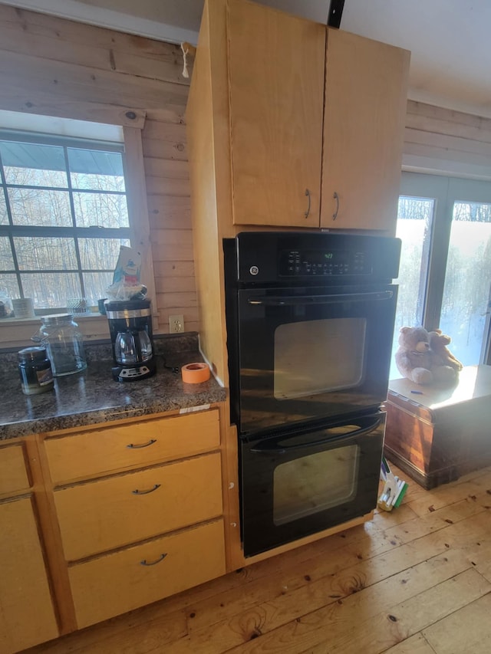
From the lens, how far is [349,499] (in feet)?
4.16

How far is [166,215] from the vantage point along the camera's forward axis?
144 cm

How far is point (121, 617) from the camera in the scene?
3.57ft

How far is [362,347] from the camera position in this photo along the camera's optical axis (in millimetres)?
1118

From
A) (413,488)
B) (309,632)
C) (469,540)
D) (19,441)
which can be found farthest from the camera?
(413,488)

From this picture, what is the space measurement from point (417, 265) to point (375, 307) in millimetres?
1438

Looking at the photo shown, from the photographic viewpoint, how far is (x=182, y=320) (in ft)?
5.04

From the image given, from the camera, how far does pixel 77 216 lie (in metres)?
1.39

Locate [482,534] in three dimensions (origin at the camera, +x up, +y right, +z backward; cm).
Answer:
(-106, 121, -138)

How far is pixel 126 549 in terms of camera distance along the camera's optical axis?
980 mm

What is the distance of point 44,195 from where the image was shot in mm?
1333

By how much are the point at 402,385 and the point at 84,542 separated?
197cm

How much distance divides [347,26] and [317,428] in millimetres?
1917

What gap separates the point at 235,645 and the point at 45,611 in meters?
0.67

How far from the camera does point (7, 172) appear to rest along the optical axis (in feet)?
4.18

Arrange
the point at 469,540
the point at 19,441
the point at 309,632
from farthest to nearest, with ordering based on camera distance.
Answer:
the point at 469,540 → the point at 309,632 → the point at 19,441

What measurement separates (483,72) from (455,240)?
1.03m

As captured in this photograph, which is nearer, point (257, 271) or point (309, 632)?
point (257, 271)

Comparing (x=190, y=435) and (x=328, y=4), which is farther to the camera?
(x=328, y=4)

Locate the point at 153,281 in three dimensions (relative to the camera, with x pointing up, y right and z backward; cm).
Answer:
(24, -49, -146)

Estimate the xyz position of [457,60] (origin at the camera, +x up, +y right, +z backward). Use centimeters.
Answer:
(153, 121, -155)

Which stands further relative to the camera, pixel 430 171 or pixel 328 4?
pixel 430 171

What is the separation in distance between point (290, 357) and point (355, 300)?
1.05 ft
